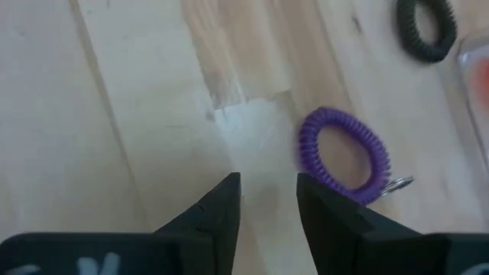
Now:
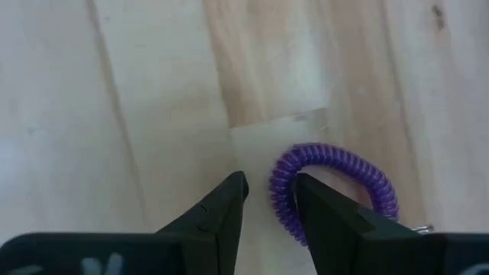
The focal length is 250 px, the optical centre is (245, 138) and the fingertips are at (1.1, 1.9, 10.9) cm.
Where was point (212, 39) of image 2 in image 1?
[191, 32]
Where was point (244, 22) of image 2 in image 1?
[219, 19]
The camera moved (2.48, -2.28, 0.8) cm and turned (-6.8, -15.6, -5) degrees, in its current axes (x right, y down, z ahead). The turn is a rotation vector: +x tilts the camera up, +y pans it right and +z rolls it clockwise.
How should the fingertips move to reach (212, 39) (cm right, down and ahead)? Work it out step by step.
In image 1: (191, 32)
Lens distortion: small
Corrected for the turn = (191, 32) rotated by (6.8, 15.6, 5) degrees = (270, -5)
Shift in x = 270 - 212 = 58 px
Pixels from centre = 270 - 245 = 25 px
Depth = (focal length * move right - pixels from centre * move ahead) / shift = (250 * 2.48 - 25 * 0.8) / 58 = (620 - 20) / 58 = 600 / 58 = 10.3 cm
Right of the camera = (x - centre x) * depth / focal length = (212 - 245) * 10.3 / 250 = -1.4 cm
Down from the camera = (y - centre y) * depth / focal length = (39 - 138) * 10.3 / 250 = -4.1 cm
From the fingertips = (right, down, depth) - fingertips = (-1.4, -4.1, 10.3) - (1.1, 1.9, 10.9) = (-2.5, -6.0, -0.6) cm
Between the fingers? no
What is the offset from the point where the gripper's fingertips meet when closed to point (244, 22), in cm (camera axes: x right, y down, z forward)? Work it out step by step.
In image 1: (219, 19)
Lens distortion: small
Corrected for the turn = (219, 19) rotated by (6.8, 15.6, 5) degrees = (301, -21)
Shift in x = 301 - 244 = 57 px
Pixels from centre = 301 - 245 = 56 px
Depth = (focal length * move right - pixels from centre * move ahead) / shift = (250 * 2.48 - 56 * 0.8) / 57 = (620 - 44.8) / 57 = 575.2 / 57 = 10.1 cm
Right of the camera = (x - centre x) * depth / focal length = (244 - 245) * 10.1 / 250 = 0.0 cm
Down from the camera = (y - centre y) * depth / focal length = (22 - 138) * 10.1 / 250 = -4.7 cm
From the fingertips = (right, down, depth) - fingertips = (0.0, -4.7, 10.1) - (1.1, 1.9, 10.9) = (-1.1, -6.6, -0.8) cm
Between the fingers? no
